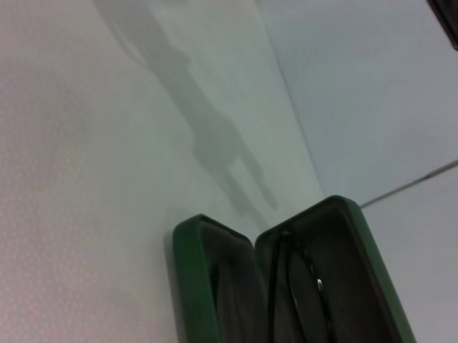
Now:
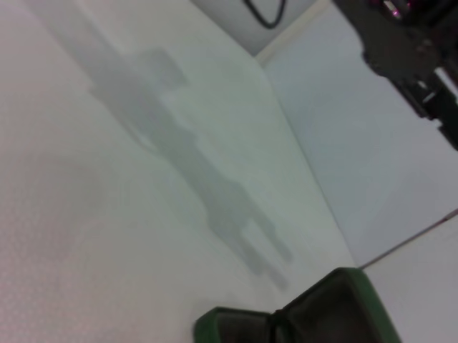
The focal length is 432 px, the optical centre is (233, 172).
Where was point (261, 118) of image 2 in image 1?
[252, 52]
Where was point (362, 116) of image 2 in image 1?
[358, 63]
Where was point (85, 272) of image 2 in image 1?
[41, 158]
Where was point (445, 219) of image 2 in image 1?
[428, 176]
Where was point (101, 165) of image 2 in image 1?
[71, 48]
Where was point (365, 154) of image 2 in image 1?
[355, 104]
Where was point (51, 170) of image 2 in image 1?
[9, 36]
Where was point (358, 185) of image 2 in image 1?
[344, 135]
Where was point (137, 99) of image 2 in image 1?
out of view
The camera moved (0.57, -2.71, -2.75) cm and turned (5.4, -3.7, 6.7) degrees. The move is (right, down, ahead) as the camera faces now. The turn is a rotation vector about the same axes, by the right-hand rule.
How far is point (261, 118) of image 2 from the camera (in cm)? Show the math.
Match in image 1: (252, 52)
Lens distortion: small
Without the rotation = (252, 52) rotated by (-5.4, 3.7, -6.7) degrees = (268, 91)
Disparity in y = 91 − 118 = -27 px
Pixels from centre = 91 − 172 = -81 px
Depth = (focal length × move down − pixels from centre × move ahead) / disparity = (432 × (-2.71) − (-81) × (-2.75)) / (-27) = (-1170.72 − 222.75) / (-27) = -1393.47 / (-27) = 51.6 cm
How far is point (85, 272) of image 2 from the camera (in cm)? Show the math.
Match in image 1: (41, 158)
Lens distortion: small
Without the rotation = (41, 158) rotated by (-5.4, 3.7, -6.7) degrees = (75, 219)
Disparity in y = 219 − 272 = -53 px
Pixels from centre = 219 − 172 = 47 px
Depth = (focal length × move down − pixels from centre × move ahead) / disparity = (432 × (-2.71) − 47 × (-2.75)) / (-53) = (-1170.72 − (-129.25)) / (-53) = -1041.47 / (-53) = 19.7 cm
